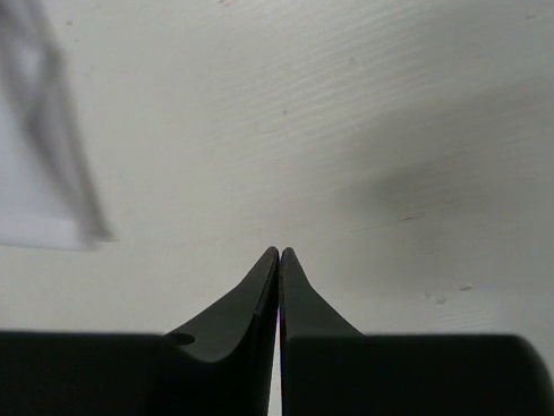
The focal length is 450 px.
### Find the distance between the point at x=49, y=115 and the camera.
Its depth is about 23.2 centimeters.

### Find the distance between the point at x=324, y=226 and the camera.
Its depth is about 22.8 centimeters.

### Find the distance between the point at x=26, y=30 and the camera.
Its depth is about 20.8 centimeters.

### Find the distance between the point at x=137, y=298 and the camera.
Its depth is about 29.9 centimeters.

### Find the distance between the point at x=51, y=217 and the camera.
Its depth is about 27.6 centimeters.

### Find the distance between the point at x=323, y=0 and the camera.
Its depth is about 16.9 centimeters.

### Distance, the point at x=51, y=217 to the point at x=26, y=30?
Straight line: 11.3 centimeters.

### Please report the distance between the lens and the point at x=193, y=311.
Its depth is about 29.2 centimeters.

